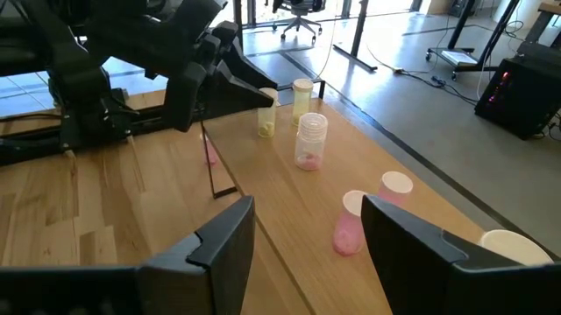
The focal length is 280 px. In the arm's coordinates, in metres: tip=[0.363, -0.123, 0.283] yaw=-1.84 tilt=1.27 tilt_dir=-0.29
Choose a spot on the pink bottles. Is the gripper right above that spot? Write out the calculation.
Pink bottles: at (348, 223)
Spot straight below the gripper: below the image
Error right in the image: about 0.044 m
Error up in the image: about 0.073 m
Image right, in the arm's axes = (cos(yaw), sin(yaw)) = (cos(-1.84), sin(-1.84)) = (-0.266, -0.964)
Image up, in the arm's axes = (-sin(yaw), cos(yaw)) = (0.964, -0.266)
Move = error right * image right + error up * image up = 0.044 * (-0.266, -0.964) + 0.073 * (0.964, -0.266) = (0.059, -0.062) m
Target = tip + move = (0.363, -0.123) + (0.059, -0.062) = (0.422, -0.185) m
Length of the move = sqrt(0.059^2 + (-0.062)^2) = 0.086 m
Lined up (within 0.02 m)? 0.086 >= 0.02, so no
